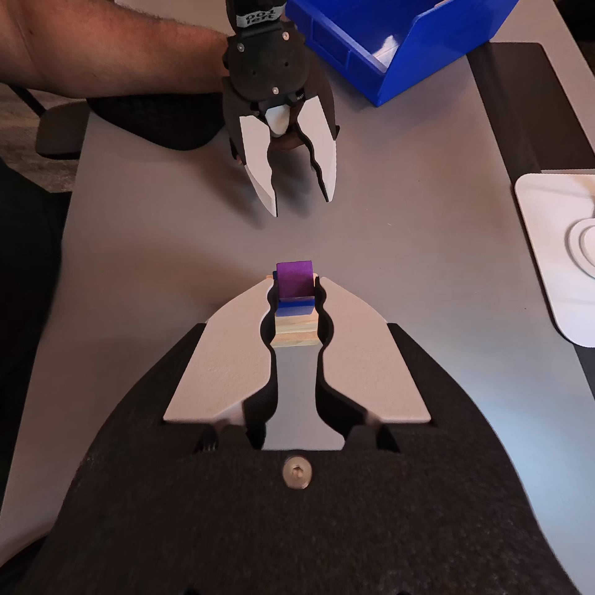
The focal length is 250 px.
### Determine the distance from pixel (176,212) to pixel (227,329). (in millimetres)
Estimated: 265 millimetres.

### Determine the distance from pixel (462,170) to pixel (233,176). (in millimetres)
Estimated: 303 millimetres.

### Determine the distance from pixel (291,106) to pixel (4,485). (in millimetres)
Estimated: 503 millimetres.

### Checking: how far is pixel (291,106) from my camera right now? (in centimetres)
24.1 centimetres from the camera.

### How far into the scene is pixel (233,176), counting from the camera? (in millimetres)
317 millimetres from the camera.

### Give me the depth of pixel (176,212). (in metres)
Its depth is about 0.299 metres.

